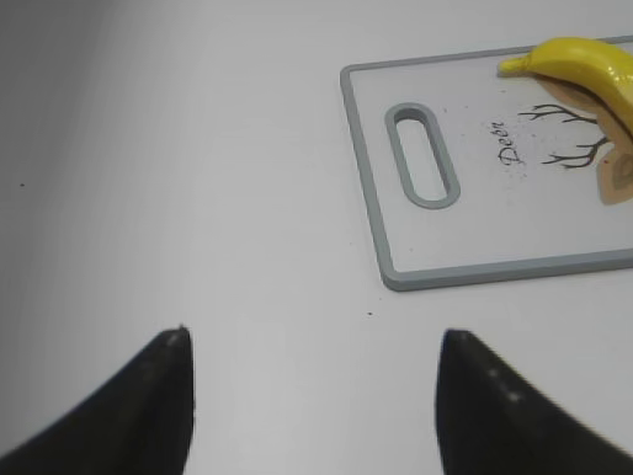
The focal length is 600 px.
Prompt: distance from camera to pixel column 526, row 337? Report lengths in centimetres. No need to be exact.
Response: 37

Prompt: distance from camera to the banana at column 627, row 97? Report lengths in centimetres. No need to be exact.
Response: 44

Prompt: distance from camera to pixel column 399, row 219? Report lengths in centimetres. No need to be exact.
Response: 42

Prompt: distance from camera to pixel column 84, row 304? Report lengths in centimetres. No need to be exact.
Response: 40

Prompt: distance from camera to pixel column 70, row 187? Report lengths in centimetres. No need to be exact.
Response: 46

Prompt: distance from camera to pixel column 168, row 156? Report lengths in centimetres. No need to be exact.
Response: 47

